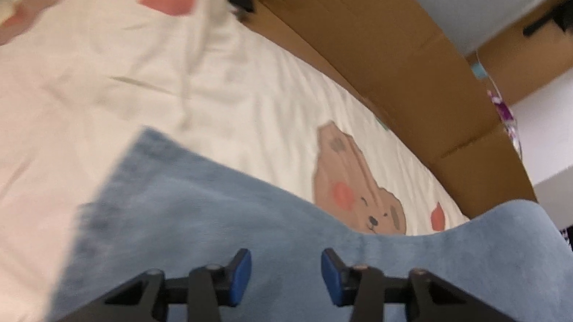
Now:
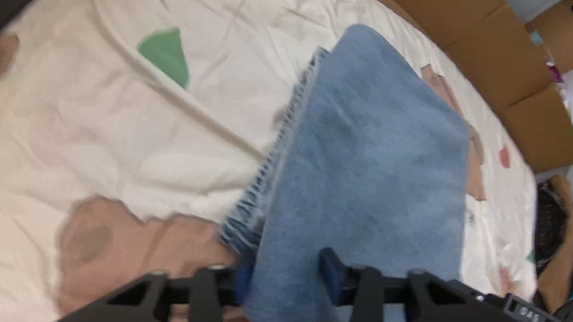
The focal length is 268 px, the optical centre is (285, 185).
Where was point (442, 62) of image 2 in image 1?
[354, 115]
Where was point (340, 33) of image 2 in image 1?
[192, 99]
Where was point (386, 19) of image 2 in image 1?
[277, 69]
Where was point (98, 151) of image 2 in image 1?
out of view
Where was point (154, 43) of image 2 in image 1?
out of view
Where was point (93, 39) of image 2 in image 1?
out of view
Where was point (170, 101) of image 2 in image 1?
out of view
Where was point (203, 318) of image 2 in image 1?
on the gripper
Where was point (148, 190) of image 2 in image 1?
out of view
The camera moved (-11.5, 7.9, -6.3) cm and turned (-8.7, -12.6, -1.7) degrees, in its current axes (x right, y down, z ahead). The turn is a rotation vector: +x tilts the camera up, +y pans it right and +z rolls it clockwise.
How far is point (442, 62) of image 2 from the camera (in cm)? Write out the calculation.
In image 1: (354, 115)
Lens distortion: too large to triangulate
Depth by eye ≈ 47.0 cm
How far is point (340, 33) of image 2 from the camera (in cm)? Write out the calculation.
In image 1: (192, 99)
Lens distortion: too large to triangulate
Depth by eye ≈ 32.7 cm
